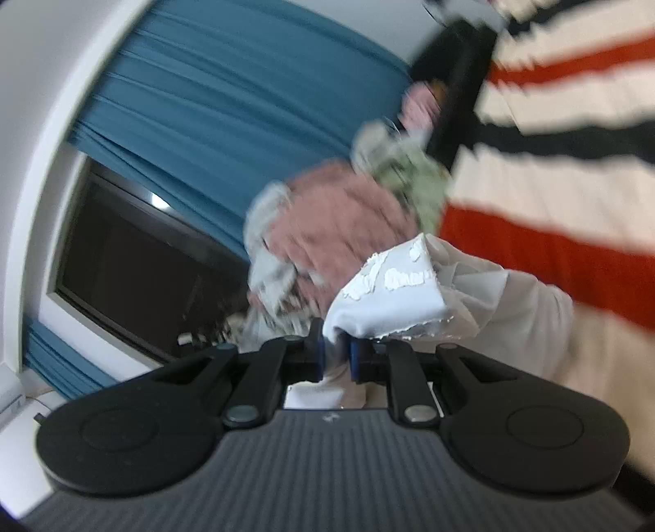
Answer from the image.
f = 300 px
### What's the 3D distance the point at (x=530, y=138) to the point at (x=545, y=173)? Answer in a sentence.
The direct distance between the point at (x=530, y=138) and the point at (x=545, y=173) works out to 9.4 cm.

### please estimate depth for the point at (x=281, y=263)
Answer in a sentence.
The camera is separated from the point at (x=281, y=263) by 115.5 cm.

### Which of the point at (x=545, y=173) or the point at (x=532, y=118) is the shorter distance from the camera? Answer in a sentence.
Comparing the point at (x=545, y=173) with the point at (x=532, y=118), the nearer to the camera is the point at (x=545, y=173).

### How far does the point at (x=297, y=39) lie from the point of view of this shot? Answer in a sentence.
The depth of the point at (x=297, y=39) is 144.2 cm.

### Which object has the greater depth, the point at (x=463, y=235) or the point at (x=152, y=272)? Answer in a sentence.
When the point at (x=463, y=235) and the point at (x=152, y=272) are compared by camera distance, the farther is the point at (x=152, y=272).

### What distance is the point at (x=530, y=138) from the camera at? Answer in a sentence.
The z-distance from the camera to the point at (x=530, y=138) is 42.3 cm.

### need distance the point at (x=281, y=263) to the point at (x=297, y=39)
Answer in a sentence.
The vector from the point at (x=281, y=263) to the point at (x=297, y=39) has a length of 132.3 cm.

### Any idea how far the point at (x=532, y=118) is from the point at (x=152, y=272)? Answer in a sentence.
Between the point at (x=532, y=118) and the point at (x=152, y=272), the distance is 204.0 cm.

